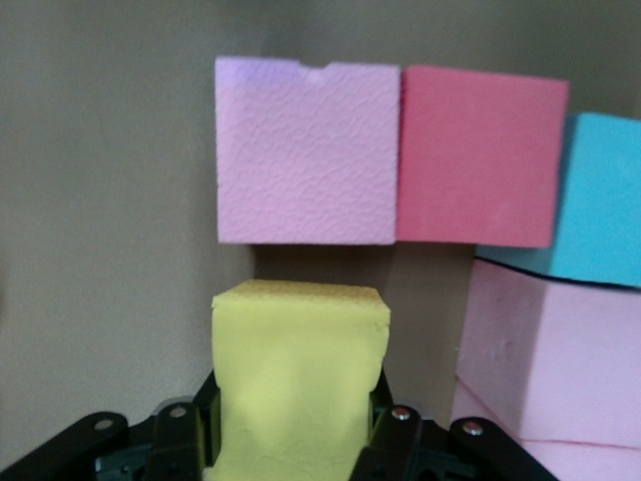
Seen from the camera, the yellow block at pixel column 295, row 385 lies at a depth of 12.7cm.
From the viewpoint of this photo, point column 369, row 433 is 12.5cm away.
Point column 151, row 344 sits 19.2cm from the camera.
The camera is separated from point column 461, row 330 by 20.6cm.
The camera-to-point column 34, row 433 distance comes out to 19.1cm.
